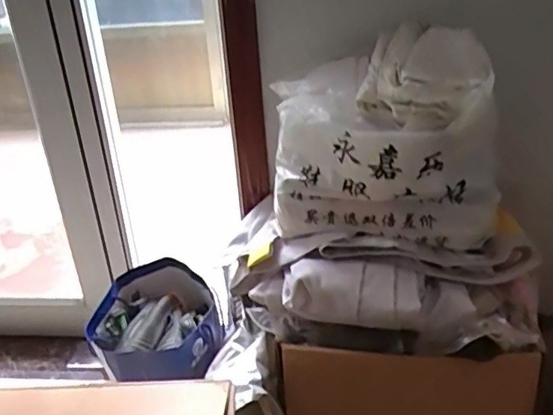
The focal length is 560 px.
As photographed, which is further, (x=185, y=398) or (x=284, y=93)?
(x=284, y=93)

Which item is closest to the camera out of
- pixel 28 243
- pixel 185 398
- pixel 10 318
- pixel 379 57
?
pixel 185 398

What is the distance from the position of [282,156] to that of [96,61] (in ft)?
1.17

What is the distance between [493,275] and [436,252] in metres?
0.09

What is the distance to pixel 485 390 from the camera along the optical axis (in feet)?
2.91

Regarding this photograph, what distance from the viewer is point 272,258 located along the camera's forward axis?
0.94 m

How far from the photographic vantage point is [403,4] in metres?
1.05

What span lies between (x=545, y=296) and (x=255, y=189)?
695mm

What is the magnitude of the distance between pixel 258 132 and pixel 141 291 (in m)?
0.42

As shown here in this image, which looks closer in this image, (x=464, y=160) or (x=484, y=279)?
(x=464, y=160)

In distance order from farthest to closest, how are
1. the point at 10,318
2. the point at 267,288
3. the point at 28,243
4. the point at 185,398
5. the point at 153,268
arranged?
the point at 28,243
the point at 10,318
the point at 153,268
the point at 267,288
the point at 185,398

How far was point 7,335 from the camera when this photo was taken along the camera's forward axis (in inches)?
63.95

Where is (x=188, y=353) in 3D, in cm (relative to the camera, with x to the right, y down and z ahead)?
(-15.9, 26.3, 100.5)

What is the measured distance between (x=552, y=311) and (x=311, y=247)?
68.9cm

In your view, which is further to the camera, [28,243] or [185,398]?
[28,243]

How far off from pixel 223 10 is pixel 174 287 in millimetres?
588

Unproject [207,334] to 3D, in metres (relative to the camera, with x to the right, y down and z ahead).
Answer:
(-0.129, 0.239, 1.051)

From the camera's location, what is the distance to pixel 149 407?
2.466 feet

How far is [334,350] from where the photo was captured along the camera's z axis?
0.89m

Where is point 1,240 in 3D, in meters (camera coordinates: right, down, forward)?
(-1.090, 0.132, 2.215)

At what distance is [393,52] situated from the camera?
2.645 feet

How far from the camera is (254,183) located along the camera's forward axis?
1188 mm

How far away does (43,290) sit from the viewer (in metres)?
1.59
